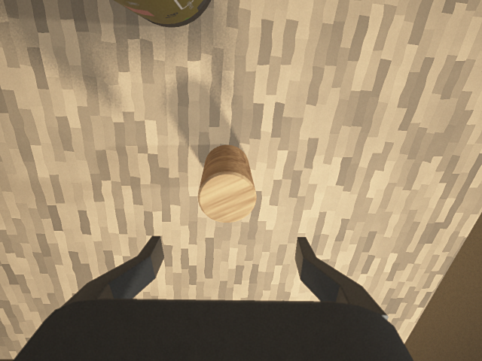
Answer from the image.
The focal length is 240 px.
Distance from the claw tips to the cylinder is estimated at 0.038 m.
Distance from the claw tips to the point at 459,10 is estimated at 0.230 m.
Distance from the claw tips to the point at 111,157 is estimated at 0.132 m.
Distance from the claw tips to the point at 225,262 is estimated at 0.127 m.
